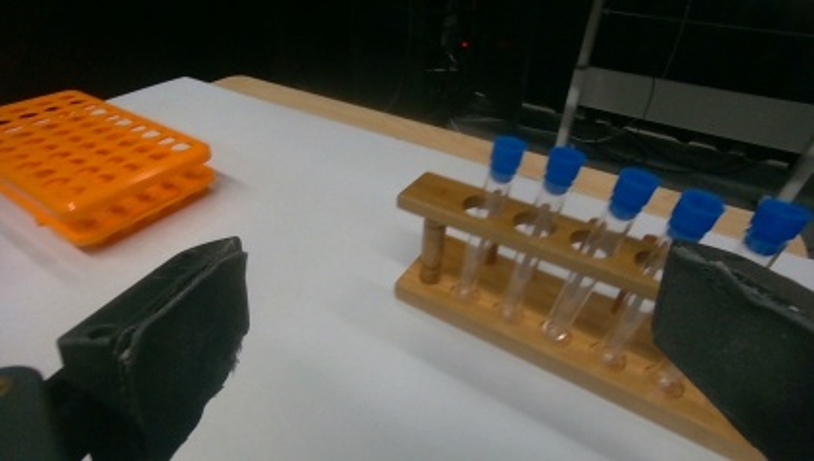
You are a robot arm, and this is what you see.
If the blue cap near (636, 183) slid steadily rightward across the picture while the blue-capped test tube near (509, 146) stayed put, would their side-to-side gap shrink at first?
No

With x increasing rightward in the image, would sorting the list [the blue cap near (636, 183), the blue-capped test tube near (509, 146)] by ascending x leave it unchanged?
No

